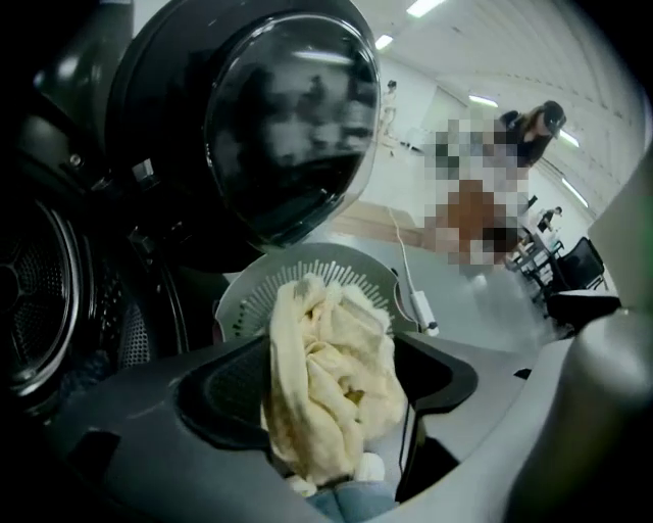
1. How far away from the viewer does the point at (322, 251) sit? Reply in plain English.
Its depth is about 33.2 cm.
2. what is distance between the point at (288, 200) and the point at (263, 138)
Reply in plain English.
They're about 8.3 cm apart.
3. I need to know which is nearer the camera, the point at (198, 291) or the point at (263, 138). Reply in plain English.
The closer one is the point at (263, 138).
